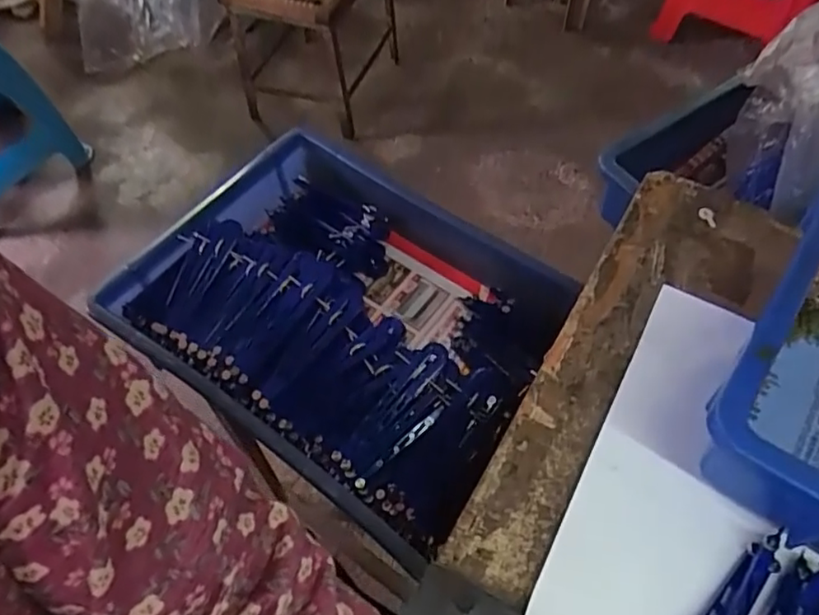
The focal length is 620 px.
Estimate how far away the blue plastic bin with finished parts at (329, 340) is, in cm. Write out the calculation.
Edge pixels: (125, 266), (451, 529)
True size ~ 38.6 cm
Size in pixels = sqrt((451 - 125)**2 + (529 - 266)**2) = 419 px
Distance from the camera = focal length * true size / size in pixels = 620 * 38.6 / 419 = 57.1 cm
